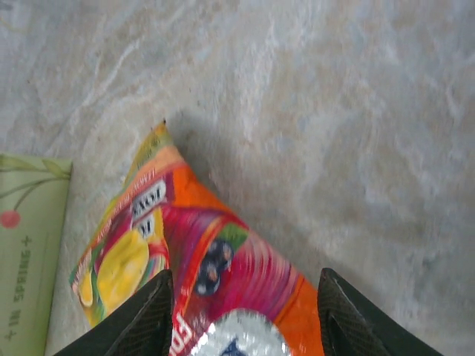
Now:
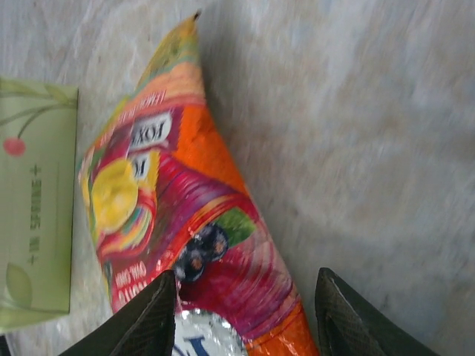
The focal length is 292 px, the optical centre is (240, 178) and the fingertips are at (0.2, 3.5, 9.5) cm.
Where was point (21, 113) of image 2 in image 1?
[19, 187]
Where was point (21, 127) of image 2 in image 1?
[18, 200]
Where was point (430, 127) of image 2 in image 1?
[378, 218]
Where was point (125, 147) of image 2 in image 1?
[127, 222]
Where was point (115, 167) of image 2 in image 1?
[121, 242]
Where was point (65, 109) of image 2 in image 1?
[59, 181]
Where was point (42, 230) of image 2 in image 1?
[25, 303]
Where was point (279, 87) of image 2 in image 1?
[268, 180]
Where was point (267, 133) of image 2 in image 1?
[259, 216]
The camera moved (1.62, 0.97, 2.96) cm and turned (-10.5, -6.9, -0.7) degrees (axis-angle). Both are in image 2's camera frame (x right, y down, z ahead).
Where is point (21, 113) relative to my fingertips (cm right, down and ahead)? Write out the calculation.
Same point in image 1: (19, 187)
Lens distortion: small
Corrected for the turn = (19, 187) rotated by (10.5, 6.9, 0.7) degrees = (68, 132)
Disparity in x = 68 − 21 = 47 px
Pixels from centre = 68 − 240 = -172 px
Depth = (focal length × move right − pixels from centre × move ahead) / disparity = (292 × 1.62 − (-172) × 2.96) / 47 = (473.04 − (-509.12)) / 47 = 982.16 / 47 = 20.9 cm
Right of the camera ≈ -16.0 cm
Down from the camera ≈ -4.7 cm
From the fingertips = (right, down, depth) − fingertips = (-16.0, -4.7, 20.9) − (0.2, 3.5, 9.5) = (-16.2, -8.2, 11.4) cm
Would the fingertips close on that exact spot? no
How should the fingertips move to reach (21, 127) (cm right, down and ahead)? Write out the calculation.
Same point in image 1: (18, 200)
Lens distortion: small
Corrected for the turn = (18, 200) rotated by (10.5, 6.9, 0.7) degrees = (68, 144)
Disparity in x = 68 − 21 = 47 px
Pixels from centre = 68 − 240 = -172 px
Depth = (focal length × move right − pixels from centre × move ahead) / disparity = (292 × 1.62 − (-172) × 2.96) / 47 = (473.04 − (-509.12)) / 47 = 982.16 / 47 = 20.9 cm
Right of the camera ≈ -15.9 cm
Down from the camera ≈ -3.7 cm
From the fingertips = (right, down, depth) − fingertips = (-15.9, -3.7, 20.9) − (0.2, 3.5, 9.5) = (-16.1, -7.2, 11.4) cm
Would the fingertips close on that exact spot? no
